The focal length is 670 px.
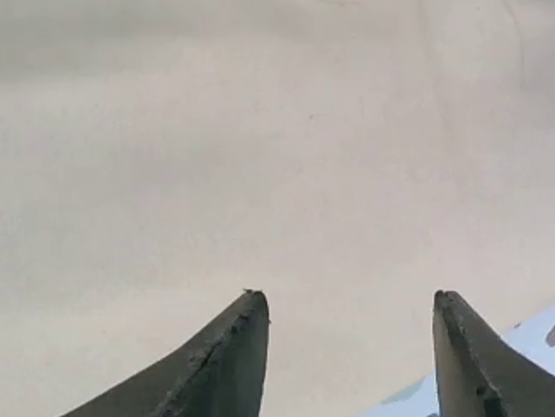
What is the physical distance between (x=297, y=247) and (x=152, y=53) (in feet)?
0.310

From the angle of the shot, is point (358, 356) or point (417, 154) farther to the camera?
point (358, 356)

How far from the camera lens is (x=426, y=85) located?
241mm

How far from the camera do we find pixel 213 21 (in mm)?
210

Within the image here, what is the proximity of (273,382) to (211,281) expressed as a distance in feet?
0.217

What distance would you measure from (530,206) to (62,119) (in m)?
0.195

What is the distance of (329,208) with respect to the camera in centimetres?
25.9

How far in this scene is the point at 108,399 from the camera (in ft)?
0.305

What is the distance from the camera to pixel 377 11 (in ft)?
0.728

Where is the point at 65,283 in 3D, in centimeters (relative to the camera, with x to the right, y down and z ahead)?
(-7.3, 2.6, 24.6)

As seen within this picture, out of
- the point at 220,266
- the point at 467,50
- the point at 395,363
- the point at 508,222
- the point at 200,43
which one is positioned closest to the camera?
the point at 200,43

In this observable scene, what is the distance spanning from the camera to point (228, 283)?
0.265 m

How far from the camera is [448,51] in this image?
236 mm

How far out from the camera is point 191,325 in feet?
0.890

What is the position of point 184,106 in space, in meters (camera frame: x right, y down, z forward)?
(-0.029, -0.033, 0.223)

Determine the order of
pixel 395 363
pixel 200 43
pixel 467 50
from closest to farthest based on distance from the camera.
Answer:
pixel 200 43, pixel 467 50, pixel 395 363

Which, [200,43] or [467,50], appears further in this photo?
[467,50]

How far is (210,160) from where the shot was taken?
23.5 cm

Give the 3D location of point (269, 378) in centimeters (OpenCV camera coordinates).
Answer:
(-0.3, 7.5, 29.8)

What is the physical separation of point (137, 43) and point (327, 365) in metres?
0.168

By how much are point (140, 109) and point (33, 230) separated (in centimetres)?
5.4

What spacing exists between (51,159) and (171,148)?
0.036 metres

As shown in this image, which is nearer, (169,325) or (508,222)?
(169,325)
